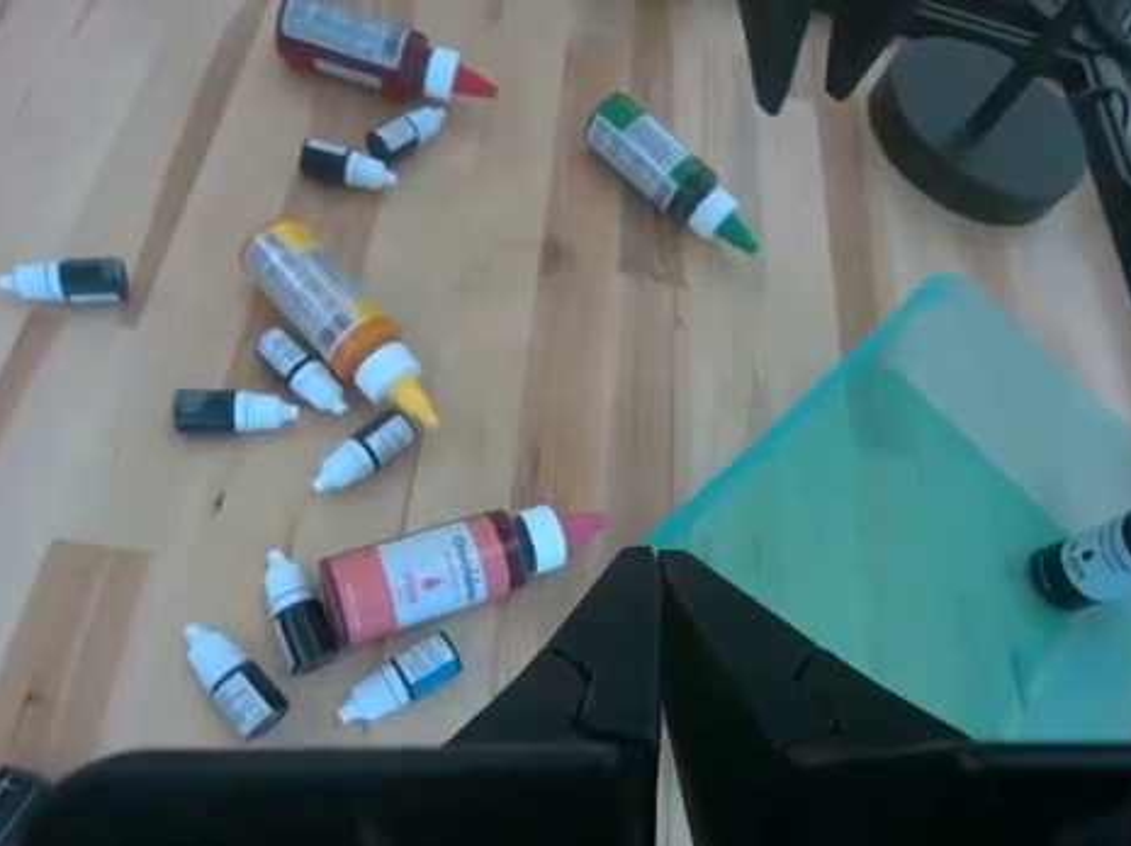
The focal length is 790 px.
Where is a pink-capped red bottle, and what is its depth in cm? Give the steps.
Position in the image: (400, 582)
Opposite edges: (329, 605), (604, 516)
Size in the image = sqrt((604 - 329)^2 + (605 - 516)^2) = 289 px
Real size: about 12.0 cm
Distance = focal length * real size / size in the image = 790 * 12.0 / 289 = 32.8 cm
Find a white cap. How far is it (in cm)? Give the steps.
Position in the image: (541, 521)
Opposite edges: (536, 506), (553, 569)
Size in the image = sqrt((553 - 536)^2 + (569 - 506)^2) = 65 px
Real size: about 2.7 cm
Distance = focal length * real size / size in the image = 790 * 2.7 / 65 = 32.8 cm
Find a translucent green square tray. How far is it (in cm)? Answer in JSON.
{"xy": [947, 458], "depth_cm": 43.1}
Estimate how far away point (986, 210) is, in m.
0.519
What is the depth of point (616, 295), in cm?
42.7
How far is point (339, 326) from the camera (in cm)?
34.3
